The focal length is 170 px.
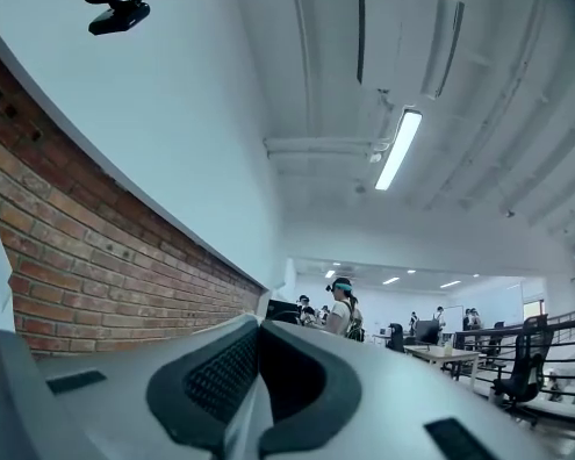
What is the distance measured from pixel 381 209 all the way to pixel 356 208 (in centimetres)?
51.1

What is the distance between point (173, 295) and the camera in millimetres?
843

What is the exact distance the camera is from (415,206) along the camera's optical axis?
10.434 ft

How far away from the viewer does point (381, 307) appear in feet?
14.524

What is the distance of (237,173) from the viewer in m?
1.243

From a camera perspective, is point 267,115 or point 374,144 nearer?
point 374,144

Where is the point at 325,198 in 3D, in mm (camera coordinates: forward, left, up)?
(3217, -715, 589)

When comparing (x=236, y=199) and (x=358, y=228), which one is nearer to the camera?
(x=236, y=199)

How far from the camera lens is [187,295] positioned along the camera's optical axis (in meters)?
0.965

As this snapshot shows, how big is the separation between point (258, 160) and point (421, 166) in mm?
2464

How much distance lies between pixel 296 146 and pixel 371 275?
441.1 cm

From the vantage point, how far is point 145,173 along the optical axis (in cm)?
49.6

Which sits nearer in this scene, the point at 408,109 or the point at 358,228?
the point at 408,109

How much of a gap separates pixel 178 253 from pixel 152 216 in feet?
0.934

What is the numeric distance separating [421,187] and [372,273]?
9.392ft

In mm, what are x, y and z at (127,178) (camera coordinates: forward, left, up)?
(428, 526, 180)

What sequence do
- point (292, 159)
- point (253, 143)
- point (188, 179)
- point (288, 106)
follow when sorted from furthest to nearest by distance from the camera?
point (292, 159)
point (288, 106)
point (253, 143)
point (188, 179)

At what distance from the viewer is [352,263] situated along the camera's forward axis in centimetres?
296.0

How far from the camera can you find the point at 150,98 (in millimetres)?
439

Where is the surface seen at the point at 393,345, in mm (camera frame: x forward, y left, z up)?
(2215, -1667, -1731)

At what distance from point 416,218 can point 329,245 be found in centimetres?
185.5

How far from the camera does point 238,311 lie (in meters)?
1.865

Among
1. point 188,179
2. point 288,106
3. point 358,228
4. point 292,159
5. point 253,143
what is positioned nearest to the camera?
point 188,179
